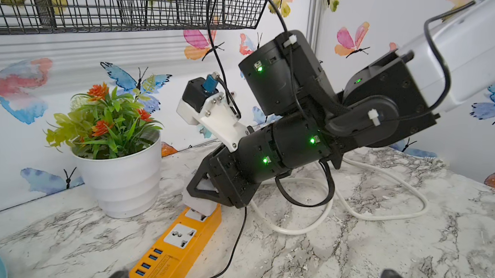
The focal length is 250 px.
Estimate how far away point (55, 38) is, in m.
0.414
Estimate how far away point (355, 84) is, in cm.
22.3
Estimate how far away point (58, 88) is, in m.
0.437
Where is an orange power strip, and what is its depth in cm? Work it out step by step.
Position in the image: (159, 272)
Opposite edges: (157, 240), (193, 263)
Size in pixels = √((193 - 157)² + (263 - 240)²) = 43 px
Real size ≈ 5.5 cm
Distance from the camera = focal length × real size / size in pixels = 250 × 5.5 / 43 = 32.0 cm
